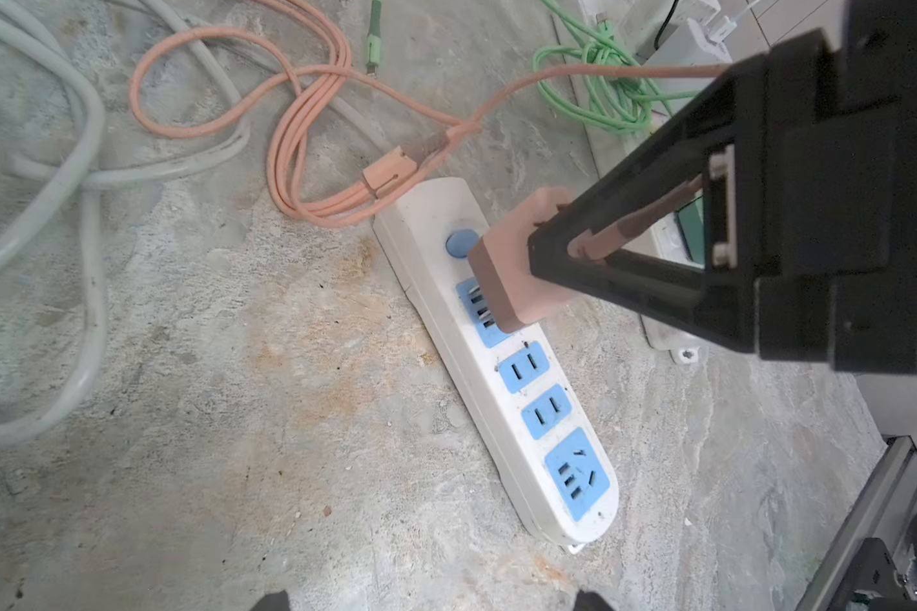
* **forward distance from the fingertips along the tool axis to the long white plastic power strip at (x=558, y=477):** 10.1 cm
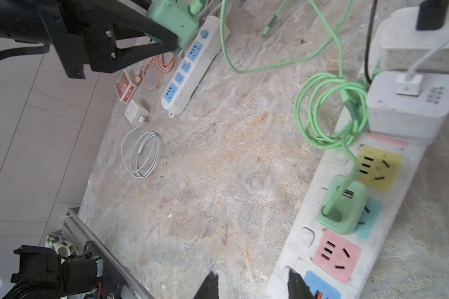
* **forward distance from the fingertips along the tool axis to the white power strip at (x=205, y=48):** 38.3 cm
